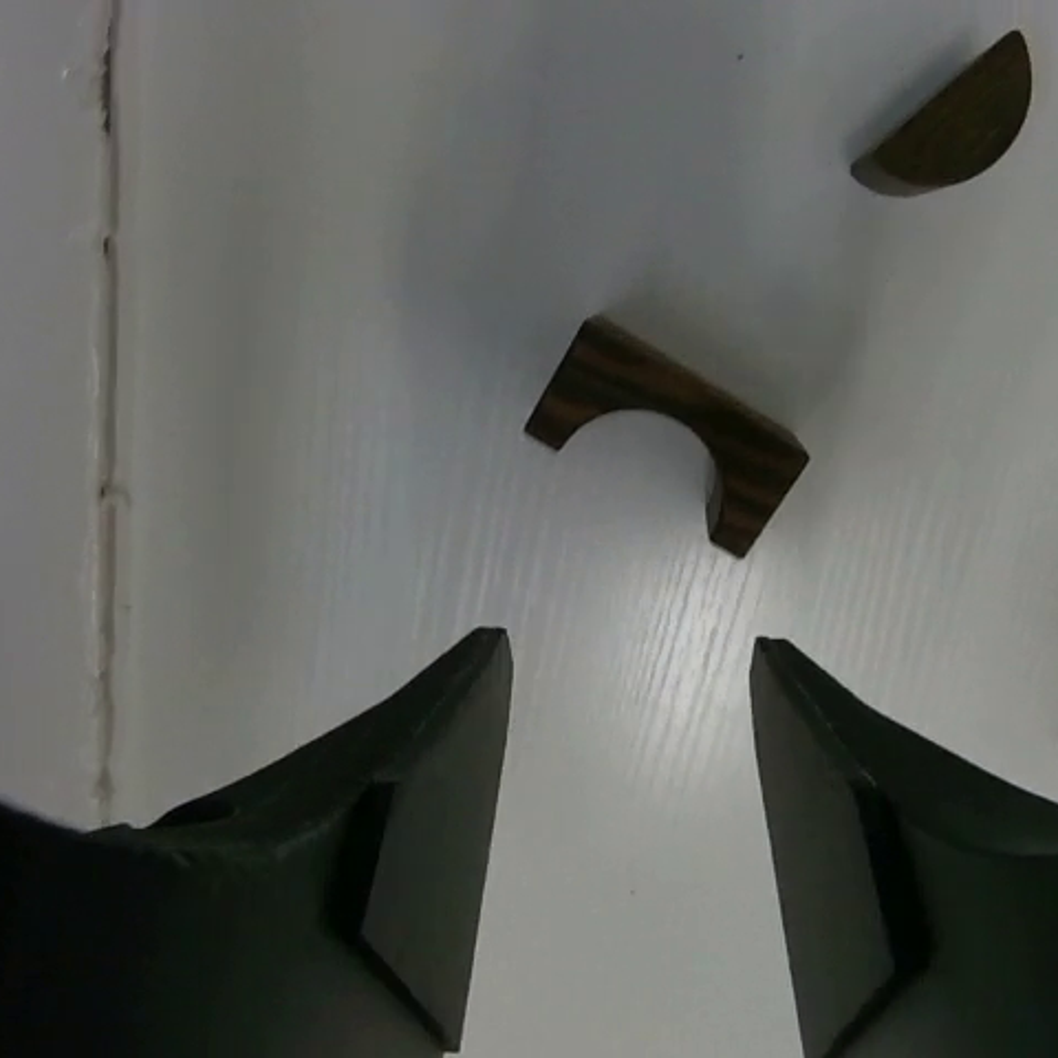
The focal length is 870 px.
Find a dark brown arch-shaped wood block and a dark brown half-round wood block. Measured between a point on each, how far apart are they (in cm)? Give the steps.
Dark brown arch-shaped wood block: pixel (609, 373), depth ≈ 19.2 cm
Dark brown half-round wood block: pixel (966, 126), depth ≈ 17.4 cm
Gap across the image ≈ 8.6 cm
Depth gap = 19.2 - 17.4 = 1.8 cm
Total distance = √(gap across the image² + depth gap²) = √(8.6² + 1.8²) = 8.8 cm
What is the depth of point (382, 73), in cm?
20.2
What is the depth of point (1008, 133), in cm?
17.4
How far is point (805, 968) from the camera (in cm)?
11.0
